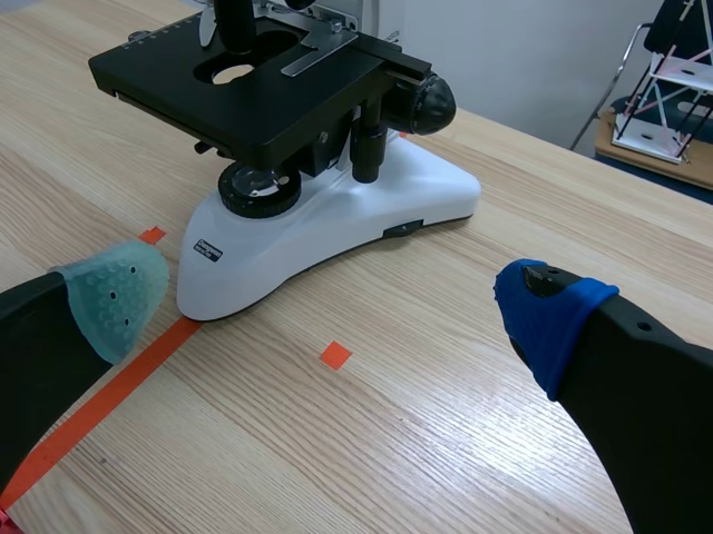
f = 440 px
3D distance between the point at 469,28 and the point at 521,435: 1.3 meters
the point at 521,435 range from camera: 0.3 meters
the point at 465,76 or the point at 681,244 farther away: the point at 465,76
